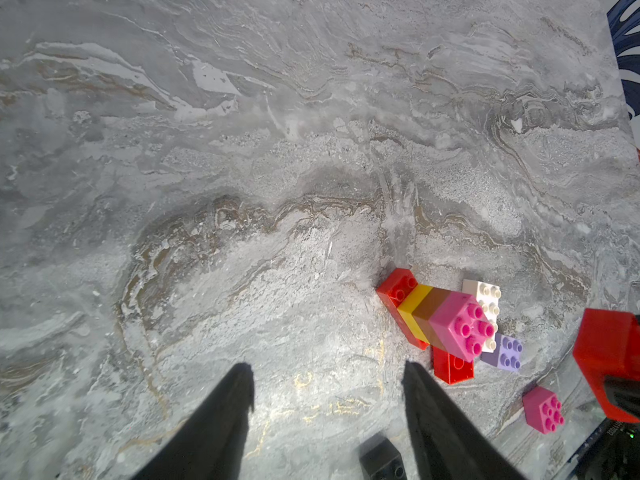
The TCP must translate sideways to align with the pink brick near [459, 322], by 9.1 cm to the right.
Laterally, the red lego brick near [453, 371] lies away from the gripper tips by 11.9 cm to the right.
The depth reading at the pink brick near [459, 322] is 18.8 cm.
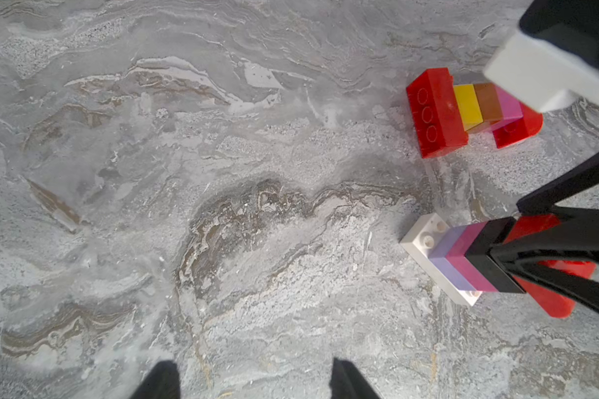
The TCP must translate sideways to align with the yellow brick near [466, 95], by 17.2 cm to the right.
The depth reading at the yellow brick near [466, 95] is 27.1 cm.
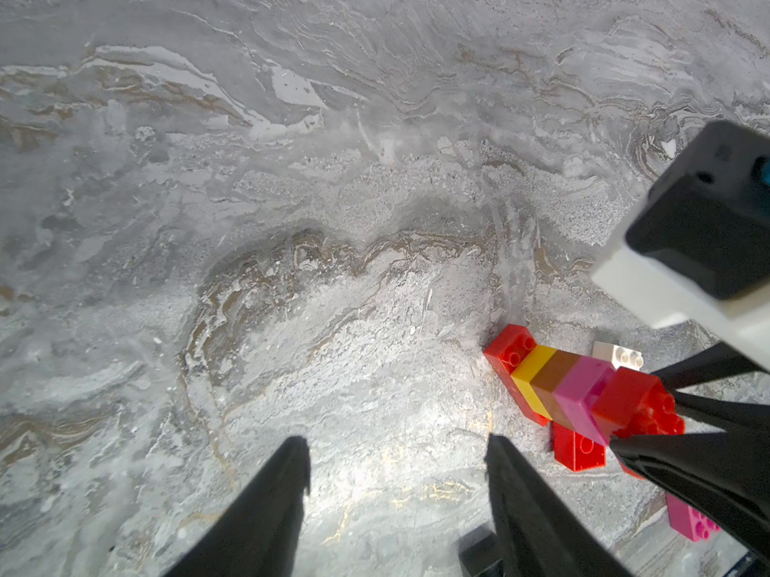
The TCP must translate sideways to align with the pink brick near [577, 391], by 10.4 cm to the right.
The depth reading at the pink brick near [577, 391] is 18.7 cm.
